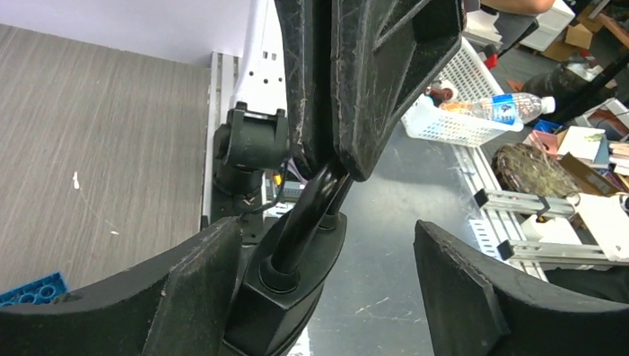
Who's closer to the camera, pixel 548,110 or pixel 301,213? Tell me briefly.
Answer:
Weighing pixel 548,110 against pixel 301,213 for camera distance, the nearer is pixel 301,213.
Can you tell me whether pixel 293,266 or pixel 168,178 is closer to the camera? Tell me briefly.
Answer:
In the depth comparison of pixel 293,266 and pixel 168,178, the closer one is pixel 293,266.
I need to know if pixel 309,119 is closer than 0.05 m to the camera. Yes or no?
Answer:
No.
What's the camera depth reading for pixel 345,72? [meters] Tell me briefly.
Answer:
Relative to the camera, pixel 345,72 sits at a depth of 0.097 m.
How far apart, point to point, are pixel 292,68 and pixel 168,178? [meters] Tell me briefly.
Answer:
Straight-line distance, pixel 292,68 to pixel 168,178: 0.478 m.
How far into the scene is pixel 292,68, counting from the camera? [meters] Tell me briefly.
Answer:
Pixel 292,68 appears at a camera distance of 0.107 m.
